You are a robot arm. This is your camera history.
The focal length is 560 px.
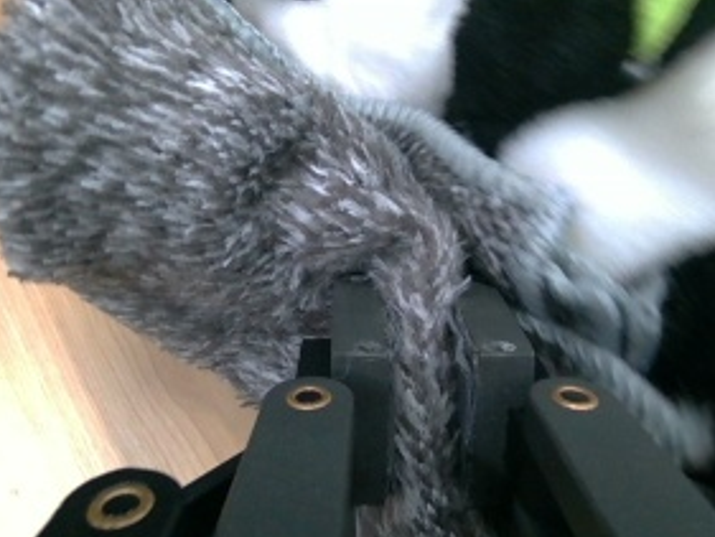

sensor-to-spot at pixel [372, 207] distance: 9.6 centimeters
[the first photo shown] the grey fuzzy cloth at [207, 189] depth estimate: 10.4 centimeters
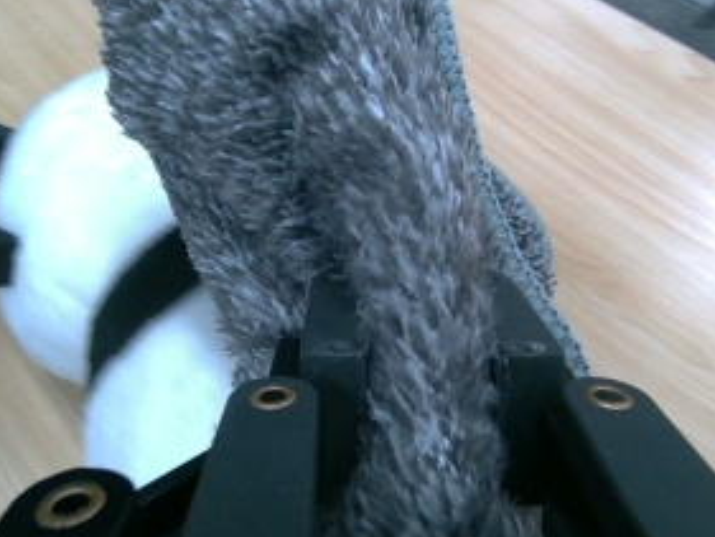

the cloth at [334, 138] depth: 8.2 centimeters
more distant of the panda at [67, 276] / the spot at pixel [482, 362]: the panda at [67, 276]
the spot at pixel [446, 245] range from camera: 7.9 centimeters
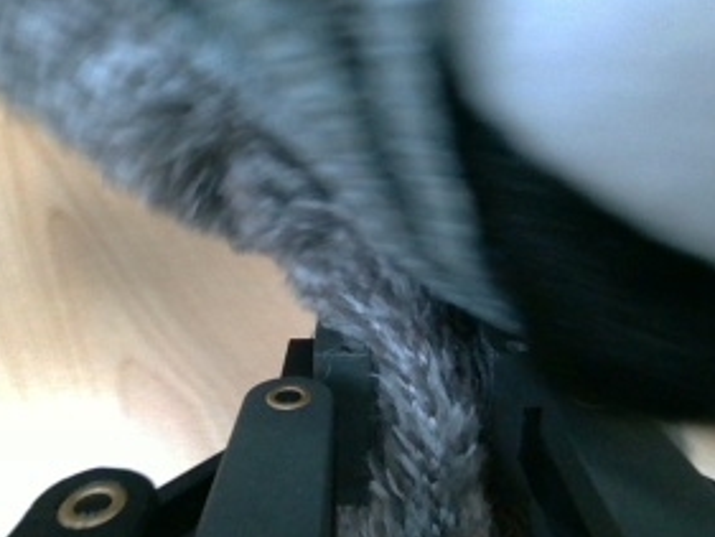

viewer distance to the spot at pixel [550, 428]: 6.7 centimeters
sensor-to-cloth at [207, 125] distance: 7.9 centimeters
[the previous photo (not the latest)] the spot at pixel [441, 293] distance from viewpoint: 7.8 centimeters
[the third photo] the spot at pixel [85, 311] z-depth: 16.1 centimeters
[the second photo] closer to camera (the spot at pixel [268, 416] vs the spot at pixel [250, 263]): the spot at pixel [268, 416]
